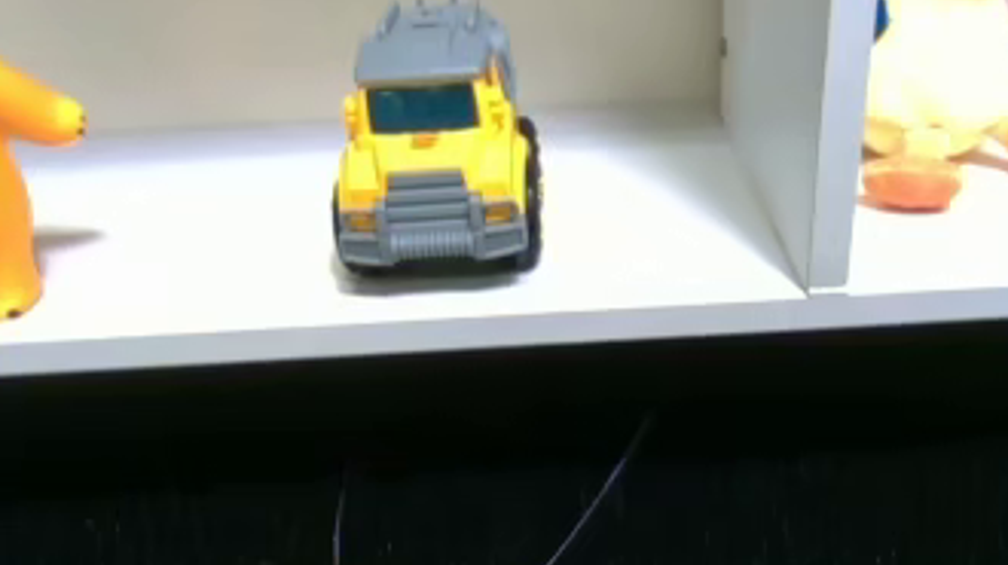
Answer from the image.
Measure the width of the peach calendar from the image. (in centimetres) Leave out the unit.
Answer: Peach calendar not visible.
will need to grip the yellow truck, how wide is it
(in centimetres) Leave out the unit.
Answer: 5.6
